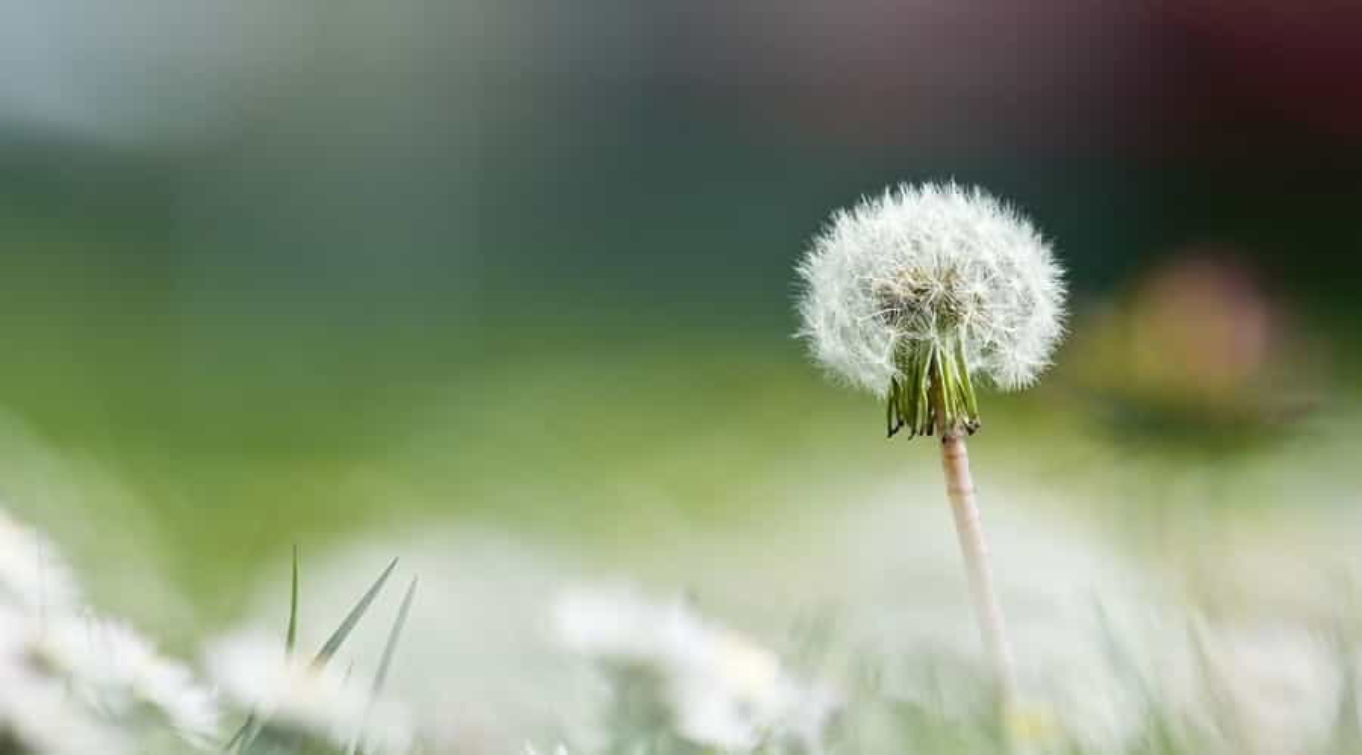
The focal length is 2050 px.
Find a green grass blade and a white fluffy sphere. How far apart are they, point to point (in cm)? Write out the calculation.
Green grass blade: at (394, 637), depth ≈ 30.2 cm
White fluffy sphere: at (929, 286), depth ≈ 35.3 cm
Difference in the image plane ≈ 10.1 cm
Depth difference = 35.3 - 30.2 = 5.1 cm
Distance = √(difference in the image plane² + depth difference²) = √(10.1² + 5.1²) = 11.3 cm
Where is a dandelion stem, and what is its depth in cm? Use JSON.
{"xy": [973, 551], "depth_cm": 31.3}
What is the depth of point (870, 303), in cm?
35.5
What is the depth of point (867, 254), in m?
0.360
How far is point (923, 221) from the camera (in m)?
0.366
